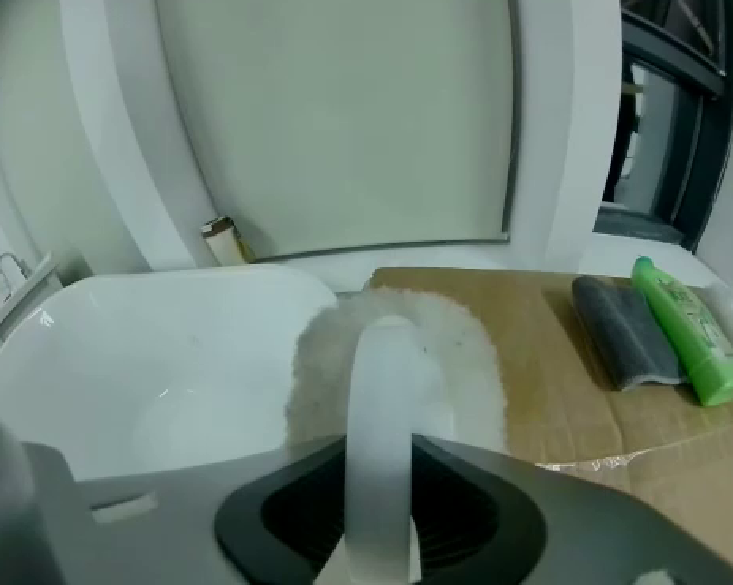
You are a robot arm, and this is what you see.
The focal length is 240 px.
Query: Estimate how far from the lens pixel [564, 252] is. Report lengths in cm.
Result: Approximately 38.4 centimetres.
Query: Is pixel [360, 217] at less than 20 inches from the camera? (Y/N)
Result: N
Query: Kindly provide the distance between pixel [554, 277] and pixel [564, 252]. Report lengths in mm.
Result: The distance is about 190 millimetres.
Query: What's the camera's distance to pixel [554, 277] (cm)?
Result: That's 26.7 centimetres.
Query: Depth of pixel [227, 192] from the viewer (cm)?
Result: Roughly 60.8 centimetres from the viewpoint.
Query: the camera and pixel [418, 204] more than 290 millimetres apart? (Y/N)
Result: Y
